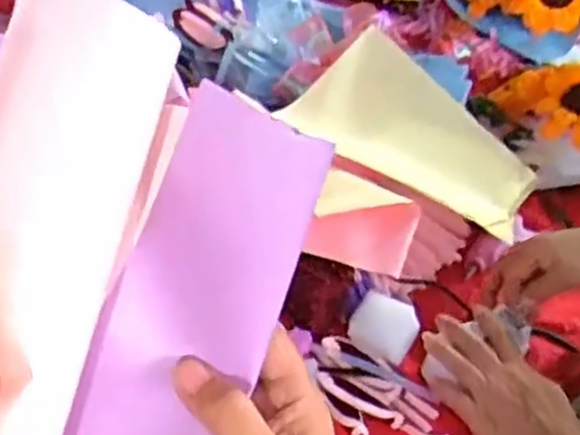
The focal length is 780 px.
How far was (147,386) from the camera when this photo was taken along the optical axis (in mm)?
336

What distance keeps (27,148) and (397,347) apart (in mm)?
475

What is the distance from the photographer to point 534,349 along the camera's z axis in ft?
2.506

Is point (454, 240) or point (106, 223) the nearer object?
point (106, 223)

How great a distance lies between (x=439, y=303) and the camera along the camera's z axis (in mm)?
768

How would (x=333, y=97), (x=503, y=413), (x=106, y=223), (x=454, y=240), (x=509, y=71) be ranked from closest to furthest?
(x=106, y=223)
(x=503, y=413)
(x=454, y=240)
(x=333, y=97)
(x=509, y=71)

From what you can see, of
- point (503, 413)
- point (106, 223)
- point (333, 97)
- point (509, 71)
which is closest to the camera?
point (106, 223)

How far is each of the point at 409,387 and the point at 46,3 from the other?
0.500m

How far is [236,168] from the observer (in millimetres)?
300

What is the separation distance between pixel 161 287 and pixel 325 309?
1.342 ft

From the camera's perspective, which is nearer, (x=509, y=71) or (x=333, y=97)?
(x=333, y=97)

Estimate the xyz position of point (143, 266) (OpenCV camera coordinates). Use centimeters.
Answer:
(-6.1, 2.0, 32.2)

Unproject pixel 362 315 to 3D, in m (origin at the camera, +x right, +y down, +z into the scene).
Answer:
(0.064, 0.087, 0.692)

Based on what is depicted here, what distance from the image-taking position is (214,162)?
299 millimetres

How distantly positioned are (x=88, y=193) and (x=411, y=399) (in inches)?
18.19

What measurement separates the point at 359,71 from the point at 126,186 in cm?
62.3

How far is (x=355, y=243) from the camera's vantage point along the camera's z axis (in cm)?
71.1

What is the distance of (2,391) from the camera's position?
0.283m

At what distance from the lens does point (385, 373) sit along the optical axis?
68.3 cm

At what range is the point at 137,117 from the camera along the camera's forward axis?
283mm

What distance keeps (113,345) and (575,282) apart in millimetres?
489

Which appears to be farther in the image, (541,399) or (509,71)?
(509,71)

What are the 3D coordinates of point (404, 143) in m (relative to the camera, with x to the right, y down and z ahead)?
(0.120, -0.076, 0.851)
